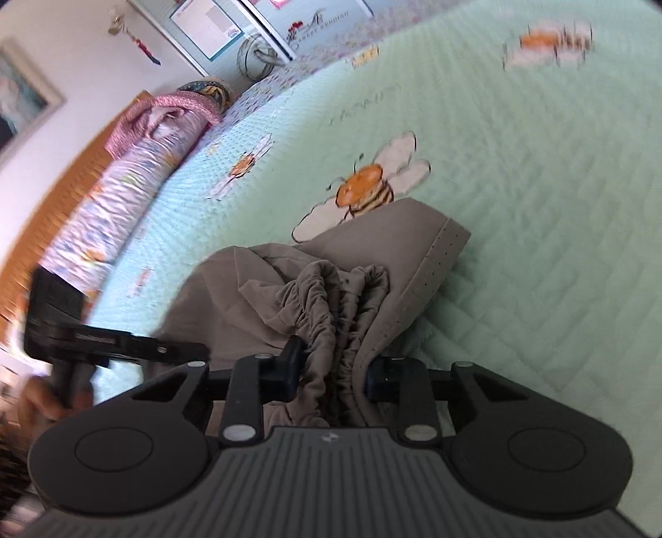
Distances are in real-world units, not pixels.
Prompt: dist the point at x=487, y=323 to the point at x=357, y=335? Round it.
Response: 7 cm

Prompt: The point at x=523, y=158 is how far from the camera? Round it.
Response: 19 cm

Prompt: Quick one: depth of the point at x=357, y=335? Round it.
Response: 13 cm

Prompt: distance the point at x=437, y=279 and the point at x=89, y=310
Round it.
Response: 116 cm

